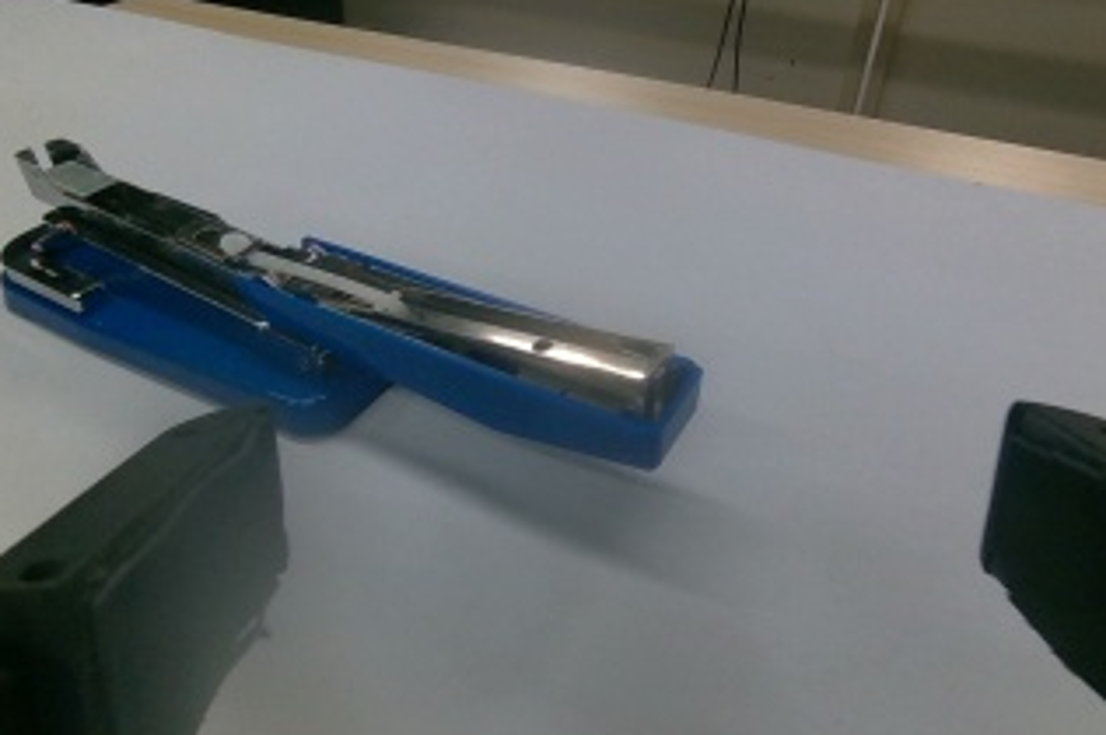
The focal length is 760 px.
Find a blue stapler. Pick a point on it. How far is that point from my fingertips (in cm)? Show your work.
Where the fingertips would meet: at (622, 424), depth ≈ 11.2 cm
Blue stapler: at (292, 327), depth ≈ 18.7 cm
Forward = object depth − fingertip depth = 18.7 − 11.2 = 7.5 cm
Right of the fingertips ≈ -7.5 cm
Down from the fingertips ≈ -2.0 cm
Total distance = √(forward² + right² + down²) = √(7.5² + (-7.5)² + (-2.0)²) = 10.8 cm
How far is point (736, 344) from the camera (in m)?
0.22
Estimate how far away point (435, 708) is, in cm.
13.8
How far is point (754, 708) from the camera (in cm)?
13.8
